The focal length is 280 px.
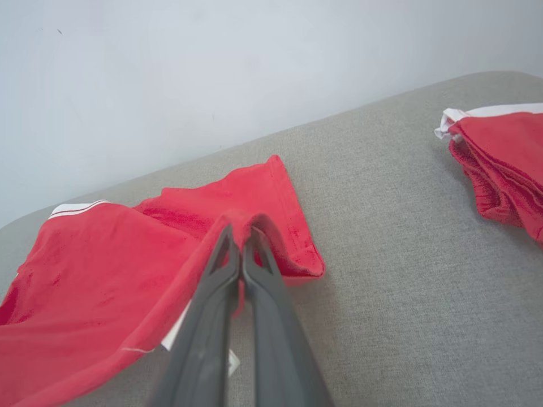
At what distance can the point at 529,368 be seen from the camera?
16.6 centimetres

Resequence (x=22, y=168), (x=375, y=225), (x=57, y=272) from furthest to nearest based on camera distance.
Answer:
(x=22, y=168), (x=57, y=272), (x=375, y=225)

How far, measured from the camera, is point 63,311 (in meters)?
0.293

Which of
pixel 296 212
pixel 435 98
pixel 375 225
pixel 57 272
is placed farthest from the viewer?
pixel 435 98

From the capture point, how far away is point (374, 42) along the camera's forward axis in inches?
20.24

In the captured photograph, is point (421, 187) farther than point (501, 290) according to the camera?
Yes

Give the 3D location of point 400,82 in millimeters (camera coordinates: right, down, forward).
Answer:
(248, -232, 559)

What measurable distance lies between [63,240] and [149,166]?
32.5cm

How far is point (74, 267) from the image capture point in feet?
1.109

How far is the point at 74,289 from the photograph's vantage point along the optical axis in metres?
0.314

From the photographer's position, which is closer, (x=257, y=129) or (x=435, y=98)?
(x=435, y=98)

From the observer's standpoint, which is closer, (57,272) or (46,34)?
(57,272)

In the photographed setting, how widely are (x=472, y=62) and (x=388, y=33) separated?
0.172 m

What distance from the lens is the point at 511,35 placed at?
1.660ft

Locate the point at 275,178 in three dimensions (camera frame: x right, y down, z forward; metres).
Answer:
(0.005, -0.030, 0.346)

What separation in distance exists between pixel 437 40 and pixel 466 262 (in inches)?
18.32

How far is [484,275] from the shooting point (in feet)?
0.683

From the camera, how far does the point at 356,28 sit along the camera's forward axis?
500mm

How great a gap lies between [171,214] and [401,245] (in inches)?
10.66

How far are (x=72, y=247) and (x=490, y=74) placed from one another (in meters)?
0.656

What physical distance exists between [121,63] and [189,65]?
0.130 metres

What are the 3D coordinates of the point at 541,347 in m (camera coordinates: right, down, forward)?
(0.173, 0.092, 0.171)

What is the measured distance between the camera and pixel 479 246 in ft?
0.732
